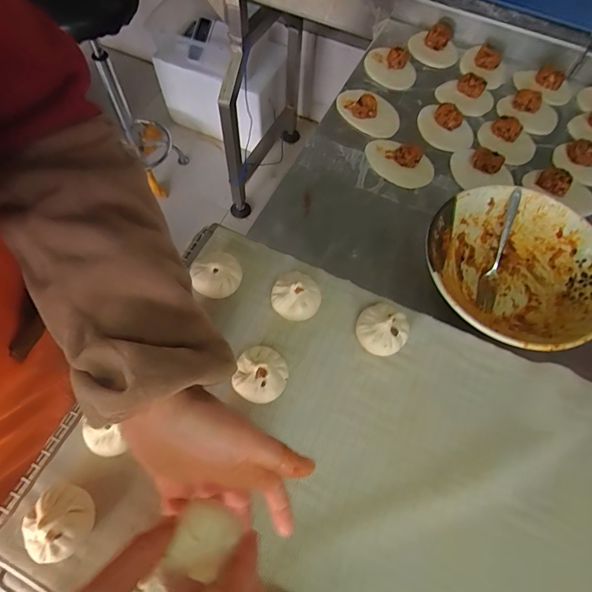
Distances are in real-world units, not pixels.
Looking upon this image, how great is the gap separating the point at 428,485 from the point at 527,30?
0.755 metres

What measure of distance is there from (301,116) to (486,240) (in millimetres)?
1170

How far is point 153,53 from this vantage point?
1.252 meters

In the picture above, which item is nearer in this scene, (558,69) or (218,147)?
(558,69)

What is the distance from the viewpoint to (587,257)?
47.0 centimetres

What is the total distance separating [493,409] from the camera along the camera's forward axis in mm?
394

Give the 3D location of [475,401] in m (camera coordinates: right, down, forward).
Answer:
(0.186, 0.110, 0.399)

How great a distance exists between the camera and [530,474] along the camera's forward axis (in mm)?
366

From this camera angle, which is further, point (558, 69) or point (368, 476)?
point (558, 69)

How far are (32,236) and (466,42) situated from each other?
31.54 inches

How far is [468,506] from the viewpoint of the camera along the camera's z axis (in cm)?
35.5

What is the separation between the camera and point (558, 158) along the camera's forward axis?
1.993 ft

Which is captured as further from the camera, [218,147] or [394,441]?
[218,147]

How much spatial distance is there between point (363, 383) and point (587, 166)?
20.20 inches

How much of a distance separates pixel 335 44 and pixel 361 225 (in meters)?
0.958

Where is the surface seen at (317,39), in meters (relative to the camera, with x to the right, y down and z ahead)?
(0.068, -0.830, 1.243)

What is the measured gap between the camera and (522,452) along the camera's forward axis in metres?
0.373

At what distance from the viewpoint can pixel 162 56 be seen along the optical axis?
1244 mm

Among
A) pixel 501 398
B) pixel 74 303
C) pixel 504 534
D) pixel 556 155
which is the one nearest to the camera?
pixel 74 303

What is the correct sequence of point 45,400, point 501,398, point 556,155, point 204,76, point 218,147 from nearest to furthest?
point 501,398, point 45,400, point 556,155, point 204,76, point 218,147

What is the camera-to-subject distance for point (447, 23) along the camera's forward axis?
69.0cm

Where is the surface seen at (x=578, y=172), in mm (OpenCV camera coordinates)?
(438, -192, 597)

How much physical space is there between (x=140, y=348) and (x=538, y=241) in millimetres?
509
